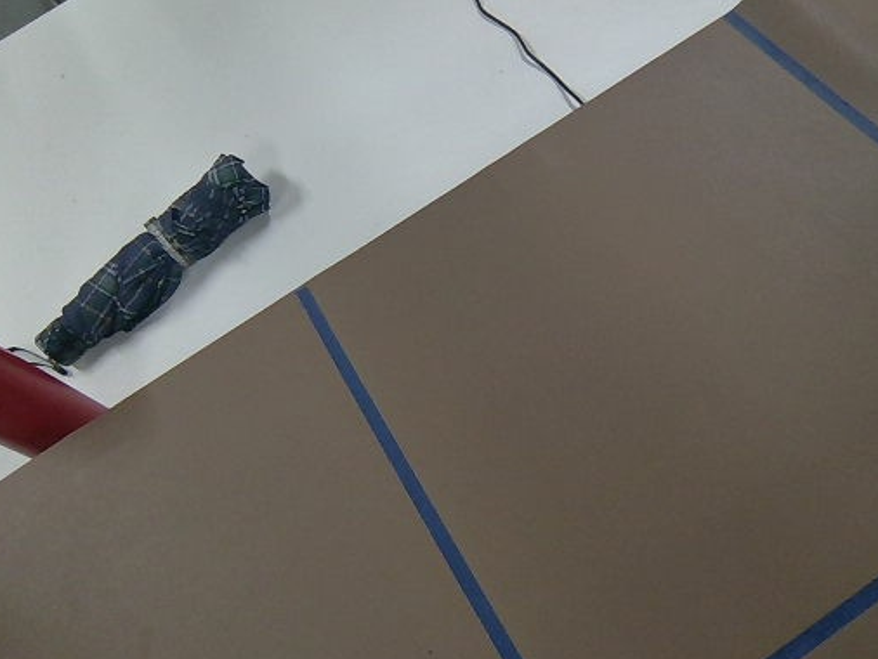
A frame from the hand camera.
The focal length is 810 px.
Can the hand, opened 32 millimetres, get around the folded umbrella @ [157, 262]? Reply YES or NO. NO
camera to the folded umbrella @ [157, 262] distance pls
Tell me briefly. Roughly 742 millimetres from the viewpoint.
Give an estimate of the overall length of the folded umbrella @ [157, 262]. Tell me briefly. Somewhere around 248 millimetres.
